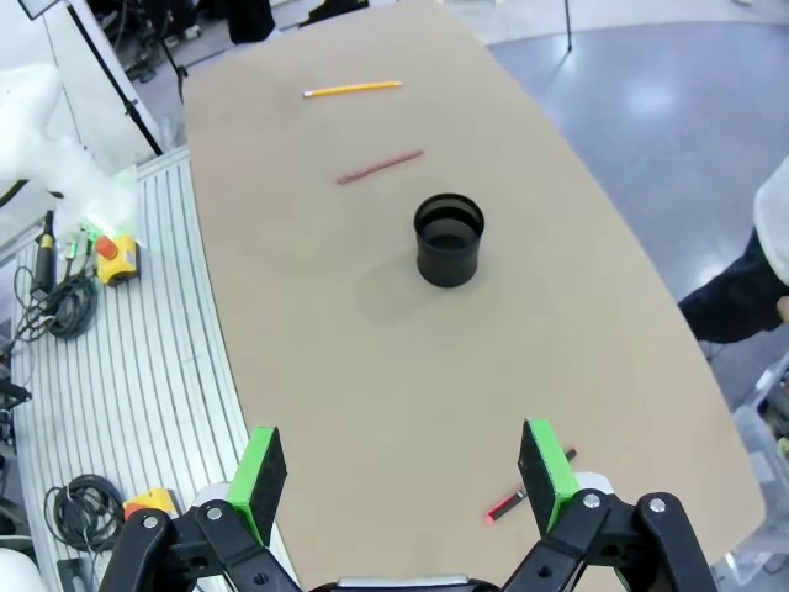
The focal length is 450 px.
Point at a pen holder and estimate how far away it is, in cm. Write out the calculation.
Position in the image: (448, 221)
Edges: (449, 194), (449, 286)
Apparent size = 286 - 194 = 92 px
True size ≈ 11.8 cm
Depth = focal length × true size / apparent size = 450 × 11.8 / 92 = 57.7 cm
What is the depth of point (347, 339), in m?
0.572
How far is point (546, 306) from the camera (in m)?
0.567
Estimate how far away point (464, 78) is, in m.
0.745
